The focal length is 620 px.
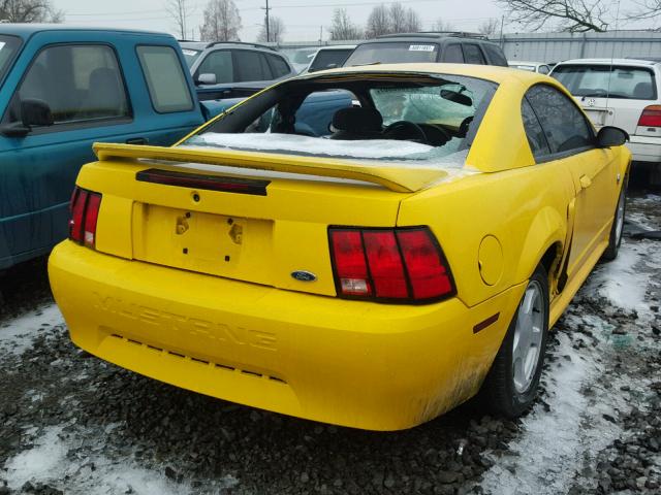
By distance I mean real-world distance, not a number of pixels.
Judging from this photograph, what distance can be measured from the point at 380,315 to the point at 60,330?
2378mm

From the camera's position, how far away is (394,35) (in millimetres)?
9336

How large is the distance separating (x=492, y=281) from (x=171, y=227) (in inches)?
46.6

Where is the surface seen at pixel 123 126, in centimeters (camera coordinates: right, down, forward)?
(-149, -87, 448)

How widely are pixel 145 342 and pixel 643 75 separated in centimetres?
756

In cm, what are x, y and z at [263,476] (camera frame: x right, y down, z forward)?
(-25, 86, 233)

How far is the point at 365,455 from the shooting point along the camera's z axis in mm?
2469

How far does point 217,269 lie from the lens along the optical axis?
87.4 inches

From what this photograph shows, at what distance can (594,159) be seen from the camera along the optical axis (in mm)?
3686

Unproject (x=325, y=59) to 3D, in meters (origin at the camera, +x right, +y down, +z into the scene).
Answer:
(-0.10, -3.91, 12.92)

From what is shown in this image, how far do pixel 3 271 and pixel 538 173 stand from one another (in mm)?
3288

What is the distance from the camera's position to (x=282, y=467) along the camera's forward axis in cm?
239

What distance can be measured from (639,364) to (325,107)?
3.41 metres

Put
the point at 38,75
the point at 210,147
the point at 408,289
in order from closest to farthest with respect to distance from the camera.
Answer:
the point at 408,289, the point at 210,147, the point at 38,75

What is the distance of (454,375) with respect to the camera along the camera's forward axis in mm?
2139

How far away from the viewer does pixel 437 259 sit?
202 cm

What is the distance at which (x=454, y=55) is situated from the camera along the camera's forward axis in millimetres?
8484

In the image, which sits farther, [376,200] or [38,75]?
[38,75]

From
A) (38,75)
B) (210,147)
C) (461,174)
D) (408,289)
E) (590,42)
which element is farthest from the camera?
(590,42)

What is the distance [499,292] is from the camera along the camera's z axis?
2248 mm

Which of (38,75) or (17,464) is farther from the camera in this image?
(38,75)

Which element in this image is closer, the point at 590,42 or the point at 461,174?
the point at 461,174

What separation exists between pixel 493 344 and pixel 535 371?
2.08 feet
